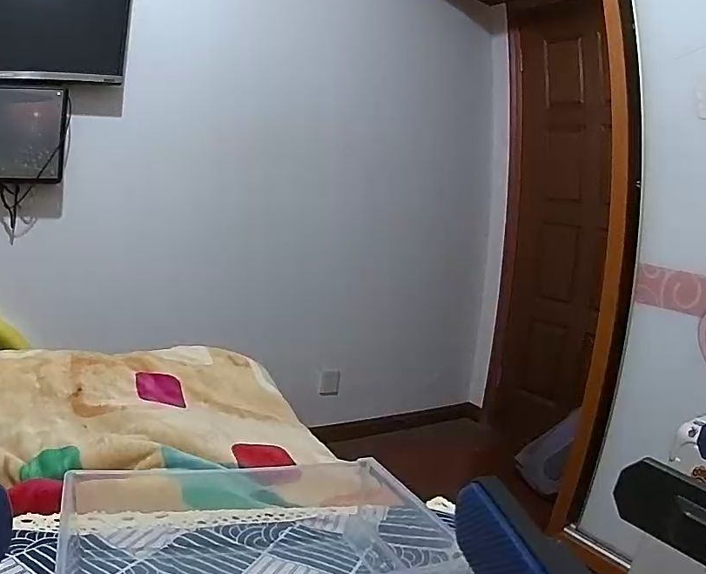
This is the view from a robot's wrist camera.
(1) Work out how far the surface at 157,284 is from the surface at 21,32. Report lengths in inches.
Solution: 35.9
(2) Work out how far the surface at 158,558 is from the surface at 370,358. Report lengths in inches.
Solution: 72.8
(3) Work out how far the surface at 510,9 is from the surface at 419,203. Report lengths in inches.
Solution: 44.2
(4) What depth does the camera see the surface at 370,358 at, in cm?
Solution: 218.8
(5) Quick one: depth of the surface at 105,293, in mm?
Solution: 1531
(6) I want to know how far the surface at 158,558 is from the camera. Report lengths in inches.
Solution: 13.9
